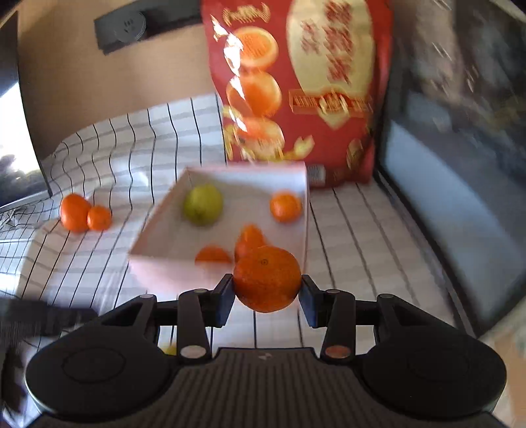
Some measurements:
Find the true width of the green apple. Report lengths in millimeters. No need to be exact.
The green apple has a width of 58 mm.
